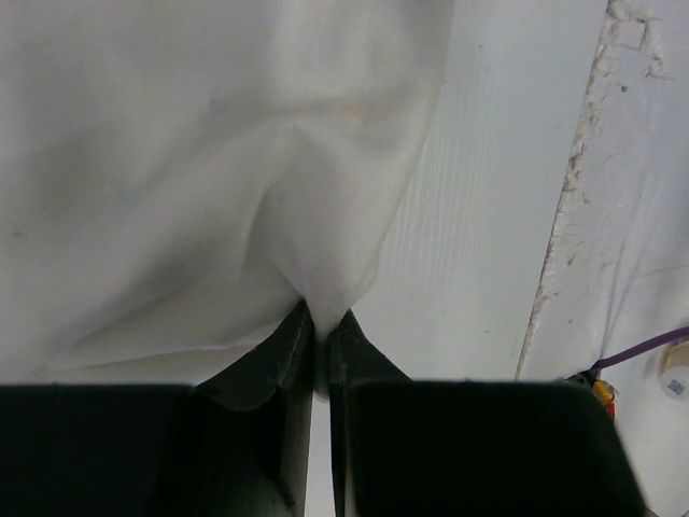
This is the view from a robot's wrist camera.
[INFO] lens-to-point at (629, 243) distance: 31.6 cm.
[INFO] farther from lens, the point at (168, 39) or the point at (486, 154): The point at (486, 154).
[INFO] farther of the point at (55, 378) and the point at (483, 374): The point at (483, 374).
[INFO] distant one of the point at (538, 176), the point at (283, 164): The point at (538, 176).
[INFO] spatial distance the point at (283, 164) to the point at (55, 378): 11.3 cm.
